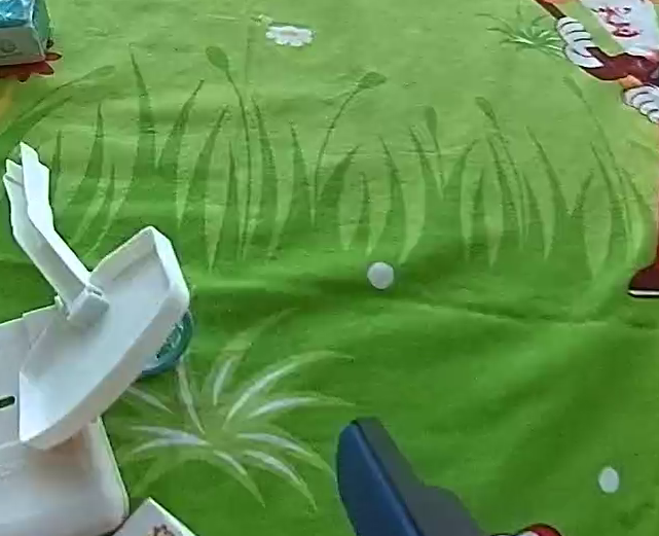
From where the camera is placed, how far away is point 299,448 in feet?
0.675

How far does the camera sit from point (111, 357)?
154 millimetres

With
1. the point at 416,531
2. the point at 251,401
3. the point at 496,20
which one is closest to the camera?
the point at 416,531

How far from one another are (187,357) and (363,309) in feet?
0.214

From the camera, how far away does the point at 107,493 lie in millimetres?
167

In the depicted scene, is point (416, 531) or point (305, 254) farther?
point (305, 254)

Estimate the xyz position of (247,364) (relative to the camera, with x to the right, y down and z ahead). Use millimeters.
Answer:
(-28, 33, 214)

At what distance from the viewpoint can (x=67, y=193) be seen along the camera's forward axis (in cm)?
23.0

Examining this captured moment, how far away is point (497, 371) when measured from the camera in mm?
228

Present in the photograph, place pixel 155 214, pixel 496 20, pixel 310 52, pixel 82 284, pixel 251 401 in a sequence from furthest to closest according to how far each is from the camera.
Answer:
pixel 496 20
pixel 310 52
pixel 155 214
pixel 251 401
pixel 82 284

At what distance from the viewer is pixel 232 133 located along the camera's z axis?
25.3 centimetres

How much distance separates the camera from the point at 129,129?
24.7 centimetres

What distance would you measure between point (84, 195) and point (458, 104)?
0.554 feet

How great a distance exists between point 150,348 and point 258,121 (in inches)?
5.28

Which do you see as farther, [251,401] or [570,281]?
[570,281]

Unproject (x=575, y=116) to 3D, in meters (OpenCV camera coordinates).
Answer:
(0.125, -0.071, 0.291)

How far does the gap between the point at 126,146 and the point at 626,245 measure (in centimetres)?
22.1

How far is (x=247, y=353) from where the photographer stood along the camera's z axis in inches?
8.51

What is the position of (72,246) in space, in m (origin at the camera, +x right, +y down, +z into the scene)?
(-0.095, -0.008, 0.221)

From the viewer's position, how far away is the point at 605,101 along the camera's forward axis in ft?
0.985

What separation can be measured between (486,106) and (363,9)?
78mm

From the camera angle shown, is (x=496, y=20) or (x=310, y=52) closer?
(x=310, y=52)

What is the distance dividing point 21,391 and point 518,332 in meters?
0.178
